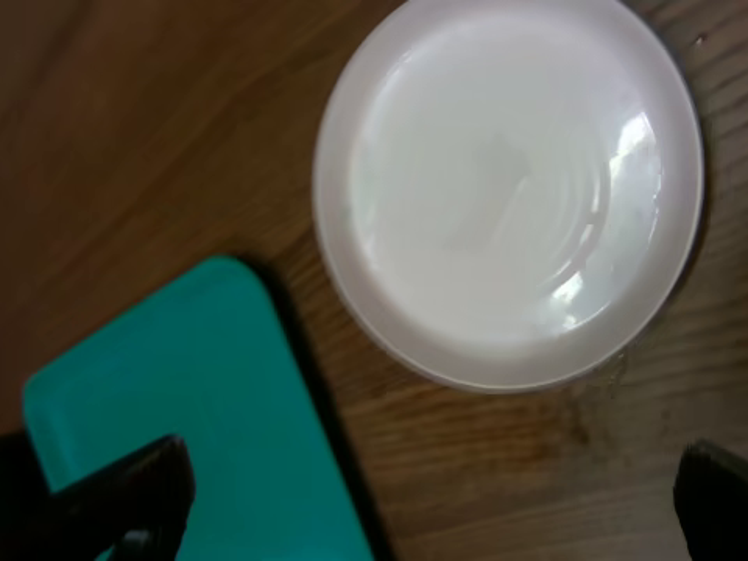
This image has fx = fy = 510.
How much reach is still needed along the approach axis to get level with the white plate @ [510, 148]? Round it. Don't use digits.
Eighteen centimetres.

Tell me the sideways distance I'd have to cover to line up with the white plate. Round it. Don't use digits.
Right by four centimetres.

